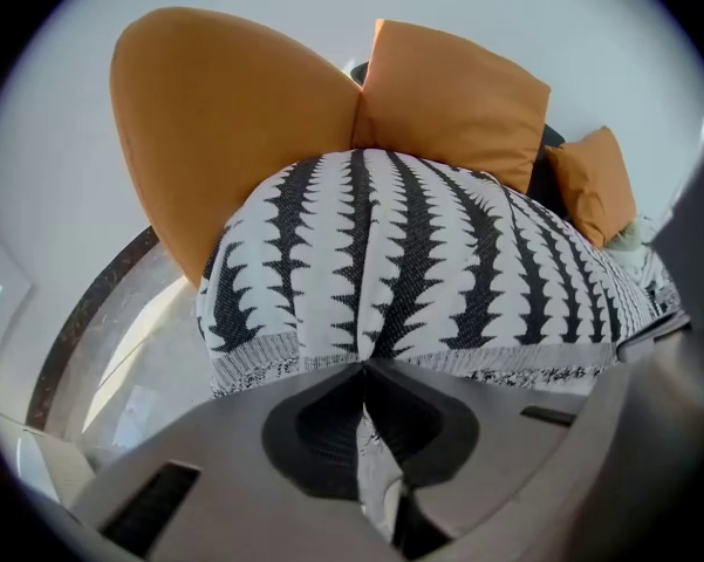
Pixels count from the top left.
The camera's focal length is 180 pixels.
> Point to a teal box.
No teal box visible
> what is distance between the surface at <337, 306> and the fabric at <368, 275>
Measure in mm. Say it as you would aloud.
Twenty-eight millimetres
